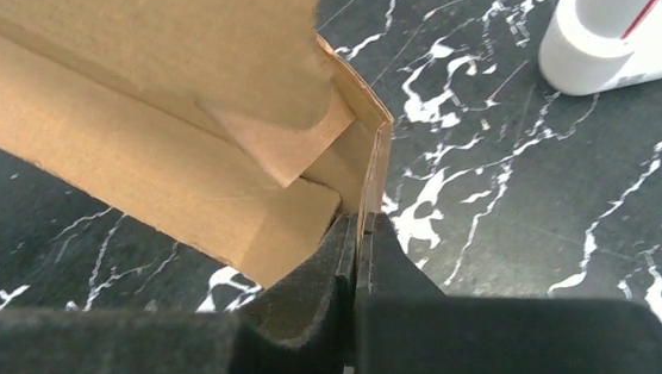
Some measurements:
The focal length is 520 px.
Question: Estimate how far from the lens pixel x=395, y=199 is. [meters] No need to be exact. Return JSON.
Answer: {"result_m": 0.22}

Question: Pixel x=122, y=278 vs pixel x=157, y=117: is the first one farther from the camera? Return JSON.
Answer: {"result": true}

Question: which is nearer, pixel x=125, y=279 or pixel x=151, y=118
Return JSON.
Answer: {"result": "pixel x=151, y=118"}

Question: Depth to pixel x=191, y=269, please. [meters] No need to be exact. Return JSON.
Answer: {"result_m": 0.23}

